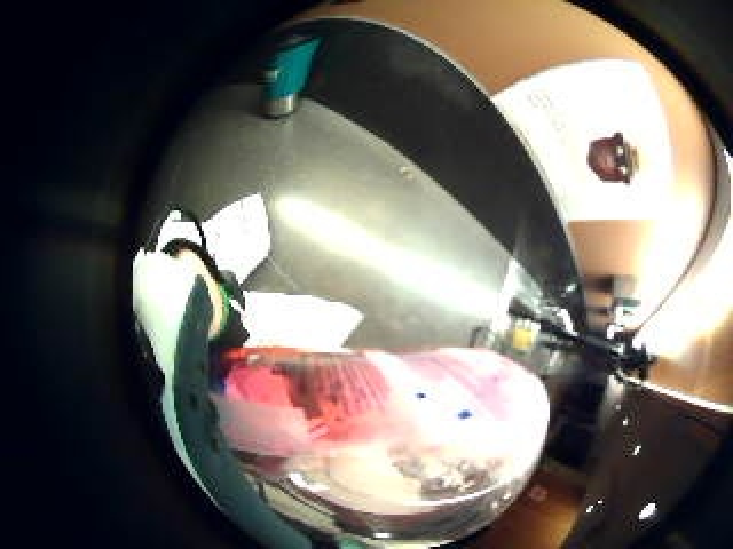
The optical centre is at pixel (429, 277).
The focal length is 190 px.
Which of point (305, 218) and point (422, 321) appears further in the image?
point (422, 321)

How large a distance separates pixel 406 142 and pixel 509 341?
0.585 meters

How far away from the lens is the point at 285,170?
21.0 centimetres

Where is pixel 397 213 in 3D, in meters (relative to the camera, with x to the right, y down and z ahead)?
(-0.057, -0.112, 0.319)

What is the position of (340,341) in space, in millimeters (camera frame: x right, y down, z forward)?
(-146, 106, 272)

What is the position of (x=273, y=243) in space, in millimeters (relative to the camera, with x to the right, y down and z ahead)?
(-235, -50, 216)

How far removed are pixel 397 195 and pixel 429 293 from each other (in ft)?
0.640

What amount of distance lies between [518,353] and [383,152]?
702mm

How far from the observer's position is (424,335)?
364mm

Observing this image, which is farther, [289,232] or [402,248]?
[402,248]

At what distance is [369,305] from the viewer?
304mm

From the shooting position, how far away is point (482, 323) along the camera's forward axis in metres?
0.452

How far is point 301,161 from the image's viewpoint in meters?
0.222

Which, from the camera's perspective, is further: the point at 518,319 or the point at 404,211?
the point at 518,319

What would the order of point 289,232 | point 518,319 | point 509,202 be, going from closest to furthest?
point 289,232 → point 509,202 → point 518,319

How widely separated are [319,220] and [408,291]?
0.645 feet

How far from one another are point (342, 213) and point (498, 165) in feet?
0.857

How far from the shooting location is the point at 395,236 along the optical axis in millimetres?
320

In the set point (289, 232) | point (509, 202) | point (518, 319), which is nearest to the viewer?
point (289, 232)

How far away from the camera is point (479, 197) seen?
0.342m

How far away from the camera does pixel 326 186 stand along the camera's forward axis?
0.250 metres

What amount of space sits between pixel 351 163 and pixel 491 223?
312mm

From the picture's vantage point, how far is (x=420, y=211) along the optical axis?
342mm
